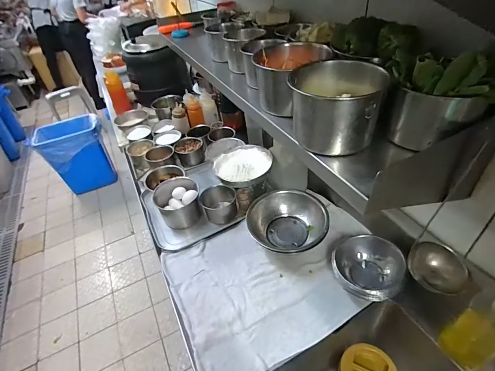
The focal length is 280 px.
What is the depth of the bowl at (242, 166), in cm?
99.2
